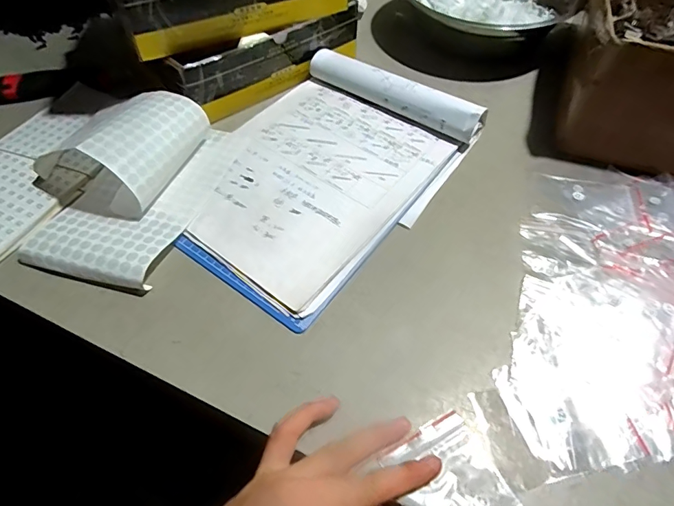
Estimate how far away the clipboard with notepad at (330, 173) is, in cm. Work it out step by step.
Opposite edges: (401, 77), (237, 292)
True size ≈ 27.7 cm
Size in pixels = sqrt((401 - 237)^2 + (292 - 77)^2) = 270 px
Focal length ≈ 430 px
Distance = focal length * true size / size in pixels = 430 * 27.7 / 270 = 44.1 cm
